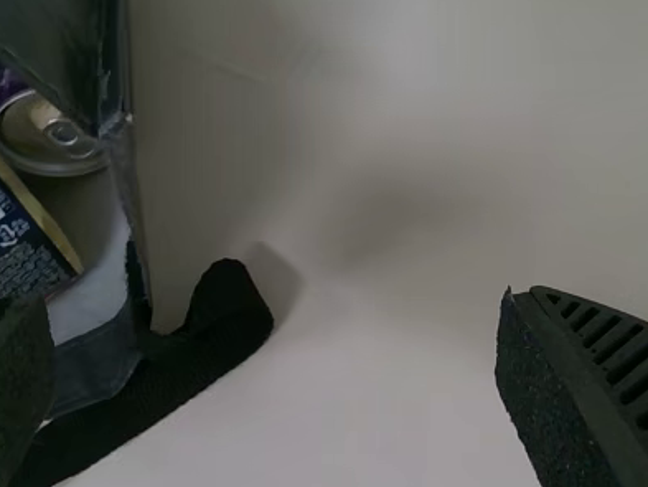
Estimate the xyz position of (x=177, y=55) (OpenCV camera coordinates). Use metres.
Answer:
(-0.065, -0.083, 0.288)

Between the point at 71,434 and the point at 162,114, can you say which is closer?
the point at 71,434

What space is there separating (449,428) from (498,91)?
0.364ft

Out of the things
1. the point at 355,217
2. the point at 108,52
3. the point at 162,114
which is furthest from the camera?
the point at 162,114

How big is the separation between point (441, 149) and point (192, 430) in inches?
5.09

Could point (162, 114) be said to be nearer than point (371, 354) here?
No

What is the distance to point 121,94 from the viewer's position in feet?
0.501

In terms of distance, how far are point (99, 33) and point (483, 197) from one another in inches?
4.83

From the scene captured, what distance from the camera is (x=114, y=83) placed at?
0.155 metres

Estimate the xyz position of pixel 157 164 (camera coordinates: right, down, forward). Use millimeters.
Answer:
(-70, -33, 272)

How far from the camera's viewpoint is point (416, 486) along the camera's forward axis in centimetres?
18.7

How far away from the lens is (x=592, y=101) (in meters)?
0.203

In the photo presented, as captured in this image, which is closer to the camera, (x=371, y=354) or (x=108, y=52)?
(x=108, y=52)

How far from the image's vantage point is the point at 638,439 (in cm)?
7.4

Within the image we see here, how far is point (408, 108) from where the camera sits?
9.07 inches

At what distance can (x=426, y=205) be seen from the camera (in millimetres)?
215

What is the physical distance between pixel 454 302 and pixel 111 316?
135mm

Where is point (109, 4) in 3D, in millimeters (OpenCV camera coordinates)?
(-59, -66, 179)

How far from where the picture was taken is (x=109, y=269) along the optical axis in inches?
10.33

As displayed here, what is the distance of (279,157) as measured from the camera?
0.809ft

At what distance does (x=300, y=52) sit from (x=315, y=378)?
0.130m

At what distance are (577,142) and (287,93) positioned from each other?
0.364ft

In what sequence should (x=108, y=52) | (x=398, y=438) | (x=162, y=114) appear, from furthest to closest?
(x=162, y=114)
(x=398, y=438)
(x=108, y=52)
